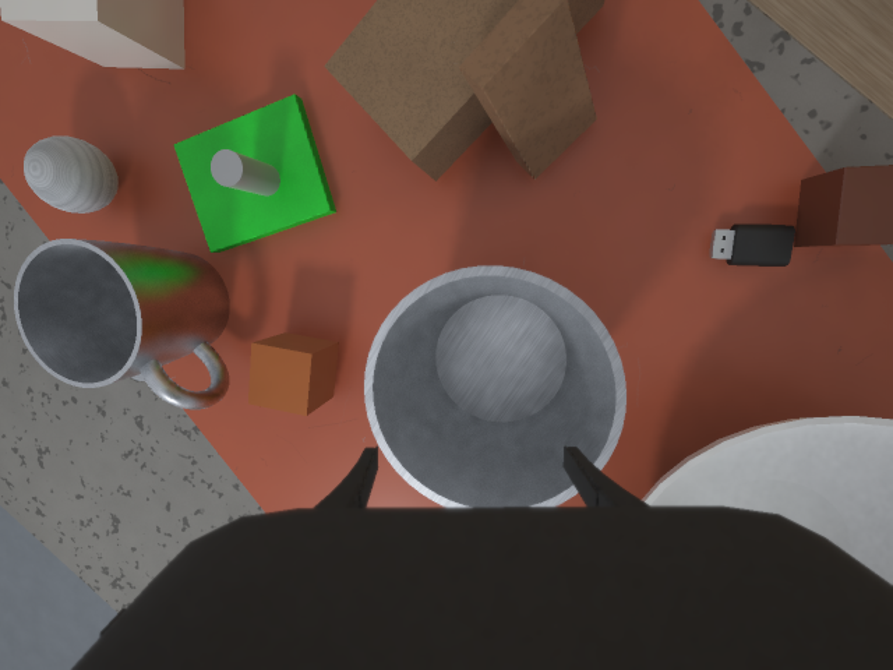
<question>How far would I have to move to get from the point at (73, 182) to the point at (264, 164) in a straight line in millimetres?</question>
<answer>109</answer>
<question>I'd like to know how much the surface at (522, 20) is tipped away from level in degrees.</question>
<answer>24</answer>
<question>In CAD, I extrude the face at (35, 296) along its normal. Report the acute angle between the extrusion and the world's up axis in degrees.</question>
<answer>89</answer>
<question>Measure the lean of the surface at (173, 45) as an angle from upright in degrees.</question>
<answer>0</answer>
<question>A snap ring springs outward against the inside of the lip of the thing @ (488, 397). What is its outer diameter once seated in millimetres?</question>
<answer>100</answer>
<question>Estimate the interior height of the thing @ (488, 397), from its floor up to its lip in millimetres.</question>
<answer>71</answer>
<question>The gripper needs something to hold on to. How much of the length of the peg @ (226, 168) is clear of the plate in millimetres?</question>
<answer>35</answer>
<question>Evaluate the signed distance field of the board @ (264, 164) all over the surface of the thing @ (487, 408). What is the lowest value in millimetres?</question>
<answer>85</answer>
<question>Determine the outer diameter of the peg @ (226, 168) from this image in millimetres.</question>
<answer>18</answer>
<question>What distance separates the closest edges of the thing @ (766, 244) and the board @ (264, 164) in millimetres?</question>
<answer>202</answer>
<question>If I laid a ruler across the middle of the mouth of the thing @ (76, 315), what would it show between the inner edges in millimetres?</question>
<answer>68</answer>
